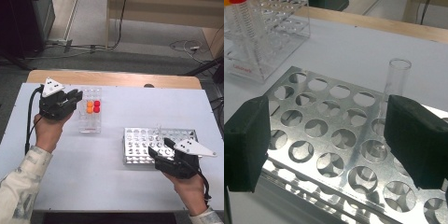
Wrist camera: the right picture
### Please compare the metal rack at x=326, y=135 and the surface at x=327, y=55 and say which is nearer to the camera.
metal rack at x=326, y=135

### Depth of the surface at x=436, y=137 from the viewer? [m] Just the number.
0.075

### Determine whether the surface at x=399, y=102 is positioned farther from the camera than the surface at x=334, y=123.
no

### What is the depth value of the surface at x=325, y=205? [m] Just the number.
0.177

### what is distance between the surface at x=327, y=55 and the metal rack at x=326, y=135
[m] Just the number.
0.233

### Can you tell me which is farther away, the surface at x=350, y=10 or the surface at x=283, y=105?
surface at x=350, y=10

